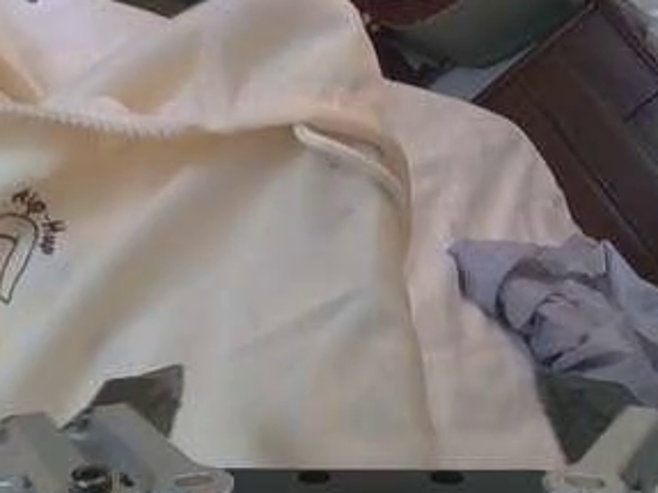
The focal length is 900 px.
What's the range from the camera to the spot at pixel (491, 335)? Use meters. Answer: 0.899 meters
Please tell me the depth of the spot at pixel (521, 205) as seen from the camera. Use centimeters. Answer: 131.5 centimeters
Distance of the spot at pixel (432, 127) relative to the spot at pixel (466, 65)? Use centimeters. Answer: 232.5 centimeters
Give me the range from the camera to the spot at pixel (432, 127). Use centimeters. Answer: 120.2 centimeters
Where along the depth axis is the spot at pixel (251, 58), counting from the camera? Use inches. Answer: 11.1 inches
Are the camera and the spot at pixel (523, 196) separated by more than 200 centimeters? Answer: No
